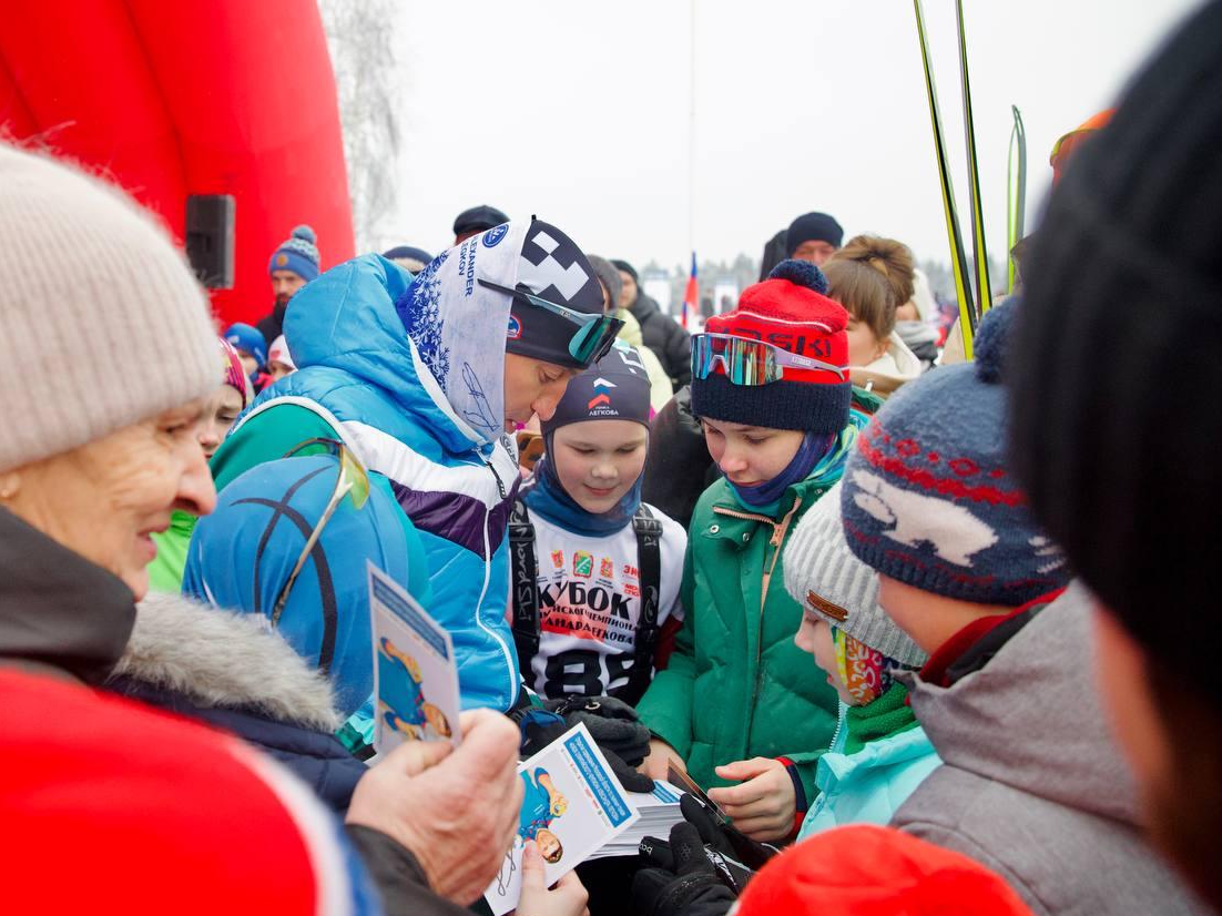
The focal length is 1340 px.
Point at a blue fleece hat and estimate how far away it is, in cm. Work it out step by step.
Location: (948, 486)
Edges: (937, 369), (963, 600)
Size in the image = sqrt((963 - 937)^2 + (600 - 369)^2) = 232 px
True size: about 19.8 cm
Depth = focal length * true size / size in the image = 1340 * 19.8 / 232 = 114.4 cm
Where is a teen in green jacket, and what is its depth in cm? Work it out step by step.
Location: (736, 555)
Edges: (736, 823), (784, 264)
Size in the image = sqrt((784 - 736)^2 + (823 - 264)^2) = 561 px
True size: about 80.4 cm
Depth = focal length * true size / size in the image = 1340 * 80.4 / 561 = 192.0 cm
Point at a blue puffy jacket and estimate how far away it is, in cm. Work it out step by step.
Location: (405, 451)
Edges: (307, 286), (520, 687)
Size in the image = sqrt((520 - 307)^2 + (687 - 286)^2) = 454 px
True size: about 58.1 cm
Depth = focal length * true size / size in the image = 1340 * 58.1 / 454 = 171.5 cm
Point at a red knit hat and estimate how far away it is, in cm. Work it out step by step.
Location: (878, 896)
Edges: (745, 891), (1024, 902)
Size in the image = sqrt((1024 - 745)^2 + (902 - 891)^2) = 279 px
True size: about 18.5 cm
Depth = focal length * true size / size in the image = 1340 * 18.5 / 279 = 88.9 cm
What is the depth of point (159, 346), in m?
0.928
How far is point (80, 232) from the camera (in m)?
0.890
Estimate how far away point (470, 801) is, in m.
0.970
